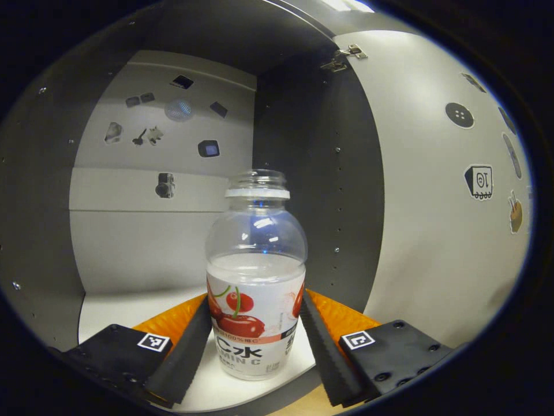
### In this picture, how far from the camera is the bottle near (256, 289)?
86 mm.

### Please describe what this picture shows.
The picture shows a clear plastic bottle with a cherry-decorated label held between the two fingers of a gripper, inside a cabinet-like space with stickers on its pale surfaces.

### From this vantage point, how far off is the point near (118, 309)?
158 mm.

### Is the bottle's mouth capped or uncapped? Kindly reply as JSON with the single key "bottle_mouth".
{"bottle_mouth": "uncapped"}

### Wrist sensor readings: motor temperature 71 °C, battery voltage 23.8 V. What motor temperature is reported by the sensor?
The reported motor temperature is 71 °C.

